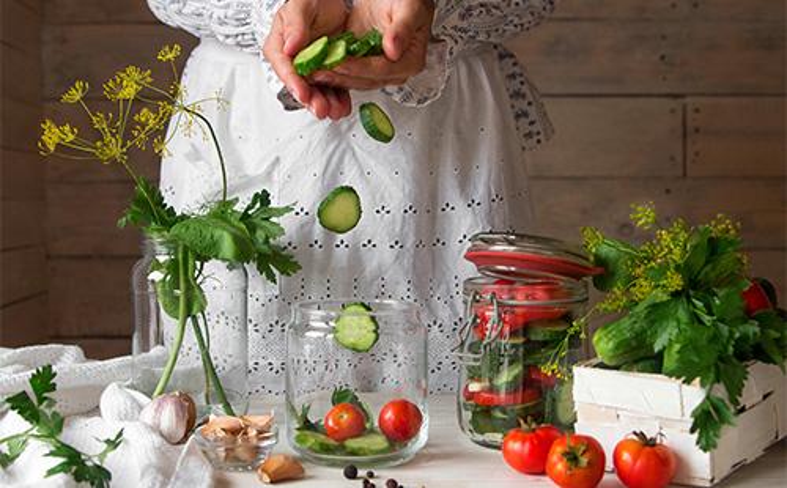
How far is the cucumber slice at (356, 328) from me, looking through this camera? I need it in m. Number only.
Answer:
1.474
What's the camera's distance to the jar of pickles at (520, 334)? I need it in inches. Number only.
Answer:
58.5
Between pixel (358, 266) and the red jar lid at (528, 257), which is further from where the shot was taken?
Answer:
pixel (358, 266)
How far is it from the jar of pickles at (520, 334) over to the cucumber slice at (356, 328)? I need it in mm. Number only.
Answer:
130
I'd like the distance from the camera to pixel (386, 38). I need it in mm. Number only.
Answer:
1598
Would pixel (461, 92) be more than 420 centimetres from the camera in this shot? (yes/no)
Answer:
no
